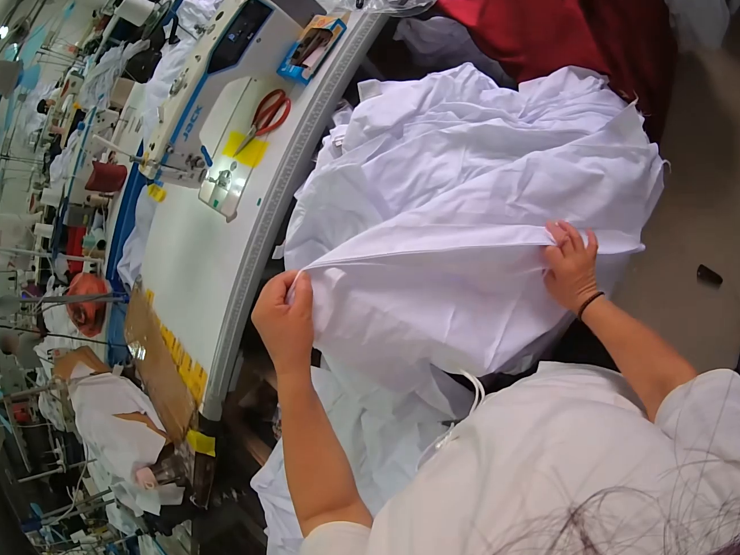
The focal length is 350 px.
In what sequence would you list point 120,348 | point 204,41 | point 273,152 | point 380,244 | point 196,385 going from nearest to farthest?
point 380,244 < point 204,41 < point 273,152 < point 196,385 < point 120,348

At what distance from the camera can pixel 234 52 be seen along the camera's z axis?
0.554m

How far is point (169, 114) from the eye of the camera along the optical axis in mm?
565

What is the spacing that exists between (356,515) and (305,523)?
0.207 ft

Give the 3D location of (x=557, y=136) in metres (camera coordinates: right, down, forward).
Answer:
(0.309, -0.244, 0.497)

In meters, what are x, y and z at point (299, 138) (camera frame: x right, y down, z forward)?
(-0.152, -0.289, 0.685)

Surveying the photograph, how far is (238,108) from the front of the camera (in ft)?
2.570

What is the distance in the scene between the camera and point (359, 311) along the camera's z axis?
0.417 m

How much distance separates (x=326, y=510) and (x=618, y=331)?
0.427 m

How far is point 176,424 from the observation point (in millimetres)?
910

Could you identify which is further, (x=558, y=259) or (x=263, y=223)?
(x=263, y=223)

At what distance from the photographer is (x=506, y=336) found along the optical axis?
0.508 metres

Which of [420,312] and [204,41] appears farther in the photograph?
[204,41]

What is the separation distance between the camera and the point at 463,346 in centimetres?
47.0

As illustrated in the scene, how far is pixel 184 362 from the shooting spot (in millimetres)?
864

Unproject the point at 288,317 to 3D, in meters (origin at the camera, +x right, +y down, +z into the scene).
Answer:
(-0.084, 0.041, 0.354)

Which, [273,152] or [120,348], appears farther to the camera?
[120,348]

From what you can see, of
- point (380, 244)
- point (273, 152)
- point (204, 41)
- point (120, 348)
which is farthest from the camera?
point (120, 348)

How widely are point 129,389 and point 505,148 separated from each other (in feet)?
4.298

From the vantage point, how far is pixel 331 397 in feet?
2.696

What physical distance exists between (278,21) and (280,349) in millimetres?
659

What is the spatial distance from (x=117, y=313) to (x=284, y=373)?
1352 millimetres

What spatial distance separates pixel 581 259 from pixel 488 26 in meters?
0.649
